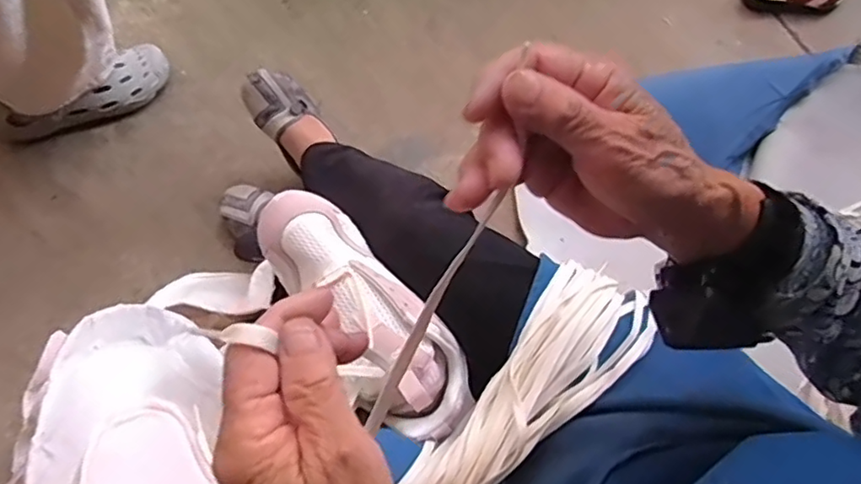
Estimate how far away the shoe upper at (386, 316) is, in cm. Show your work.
Opposite edges: (262, 211), (455, 426)
Actual size: about 24.5 cm
Size in pixels = sqrt((455 - 262)^2 + (426 - 211)^2) = 289 px
Focal length: about 590 px
Depth = focal length * actual size / size in pixels = 590 * 24.5 / 289 = 50.0 cm
